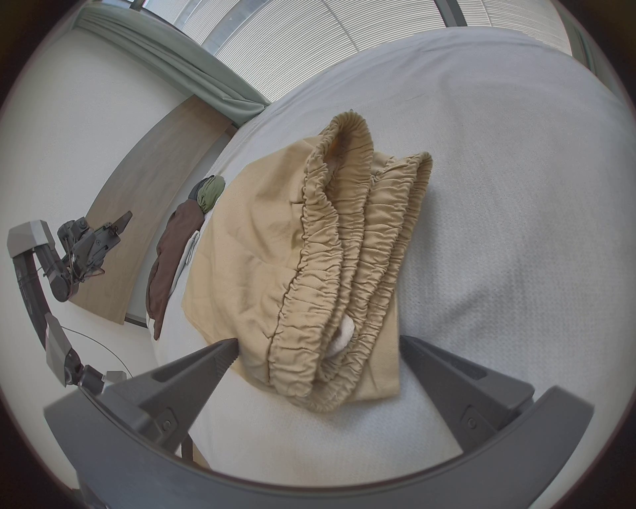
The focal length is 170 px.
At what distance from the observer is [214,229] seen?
0.486 ft

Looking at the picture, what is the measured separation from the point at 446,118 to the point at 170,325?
536mm

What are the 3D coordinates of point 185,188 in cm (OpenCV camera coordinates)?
(-77.9, -39.7, 82.4)

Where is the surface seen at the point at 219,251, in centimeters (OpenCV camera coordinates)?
(-7.8, -0.3, 12.7)

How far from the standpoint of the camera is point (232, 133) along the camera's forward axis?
1.066 metres

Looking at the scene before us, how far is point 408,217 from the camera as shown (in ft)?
0.278

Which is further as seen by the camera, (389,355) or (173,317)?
(173,317)

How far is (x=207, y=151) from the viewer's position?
927 millimetres

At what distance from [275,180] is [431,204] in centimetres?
12.0

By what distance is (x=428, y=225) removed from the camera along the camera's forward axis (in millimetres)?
84

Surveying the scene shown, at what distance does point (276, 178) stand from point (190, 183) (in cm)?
108.6

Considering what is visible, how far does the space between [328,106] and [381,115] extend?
0.162 m

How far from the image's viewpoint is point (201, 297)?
0.443ft

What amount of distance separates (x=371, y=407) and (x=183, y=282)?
1.352ft

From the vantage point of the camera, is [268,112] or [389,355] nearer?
[389,355]

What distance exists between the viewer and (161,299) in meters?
0.346

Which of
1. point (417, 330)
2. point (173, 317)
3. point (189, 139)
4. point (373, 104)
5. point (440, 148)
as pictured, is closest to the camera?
point (417, 330)

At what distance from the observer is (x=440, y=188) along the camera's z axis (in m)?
0.086

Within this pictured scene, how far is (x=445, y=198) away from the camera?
0.269ft

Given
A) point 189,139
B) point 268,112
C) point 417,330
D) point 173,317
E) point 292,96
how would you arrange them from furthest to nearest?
point 189,139 > point 268,112 > point 292,96 > point 173,317 > point 417,330

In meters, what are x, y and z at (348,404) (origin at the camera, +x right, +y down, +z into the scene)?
(0.016, 0.076, 0.070)

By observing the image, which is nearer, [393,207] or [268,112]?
[393,207]
